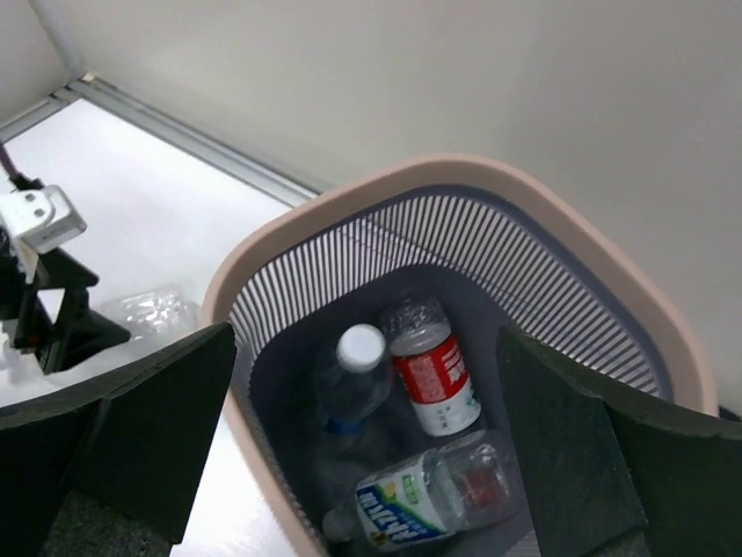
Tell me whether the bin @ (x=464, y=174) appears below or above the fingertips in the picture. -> Above.
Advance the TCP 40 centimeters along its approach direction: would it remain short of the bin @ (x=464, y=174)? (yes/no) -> No.
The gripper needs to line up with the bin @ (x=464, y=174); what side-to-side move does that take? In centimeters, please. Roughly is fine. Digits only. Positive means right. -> 6
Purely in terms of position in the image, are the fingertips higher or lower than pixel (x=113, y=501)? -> Higher.
